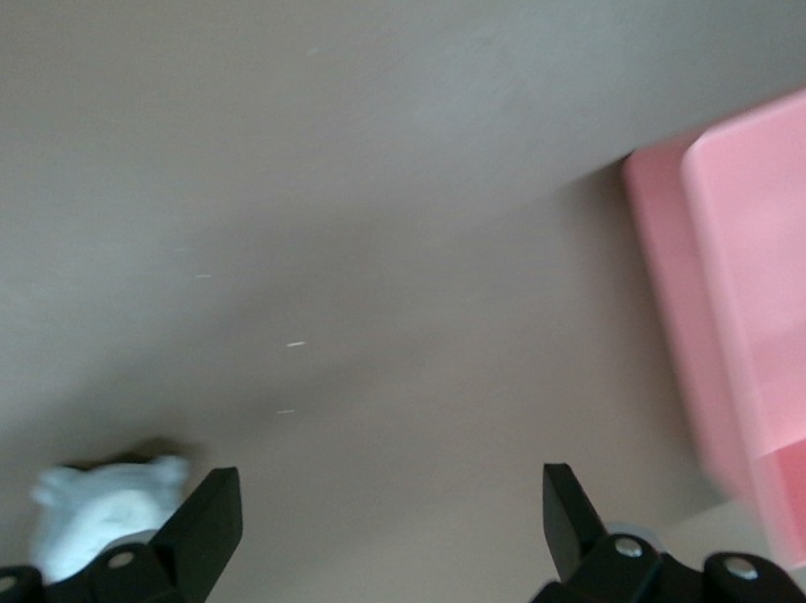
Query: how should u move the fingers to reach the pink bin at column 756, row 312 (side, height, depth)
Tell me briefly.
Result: 29.0 cm right, 0.8 cm up and 26.2 cm forward from the fingertips.
